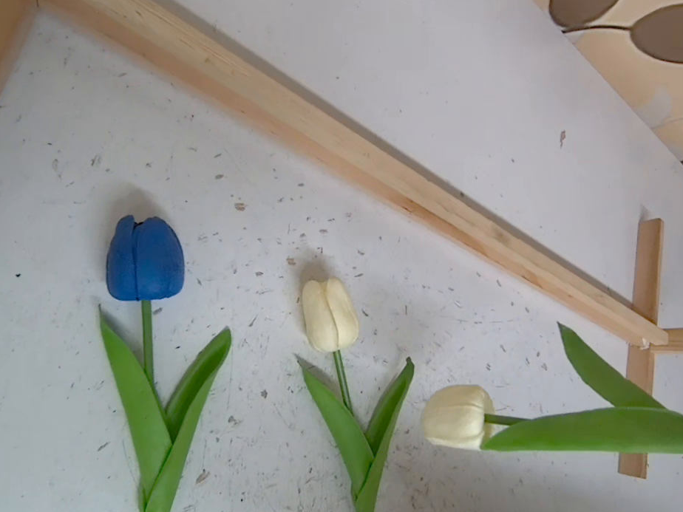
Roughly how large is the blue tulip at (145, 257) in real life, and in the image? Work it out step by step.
Physical span ≈ 3.6 cm
Opposite edges: (145, 221), (145, 299)
Span in pixels = 299 - 221 = 78 px
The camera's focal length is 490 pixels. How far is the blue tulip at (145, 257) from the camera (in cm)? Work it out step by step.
Distance = focal length · physical span / span in pixels = 490 · 3.6 / 78 = 22.6 cm
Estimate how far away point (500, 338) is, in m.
0.431
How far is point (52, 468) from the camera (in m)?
0.240
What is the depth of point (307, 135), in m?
0.304
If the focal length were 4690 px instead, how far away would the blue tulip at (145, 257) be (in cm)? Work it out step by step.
Distance = focal length · physical span / span in pixels = 4690 · 3.6 / 78 = 216.5 cm
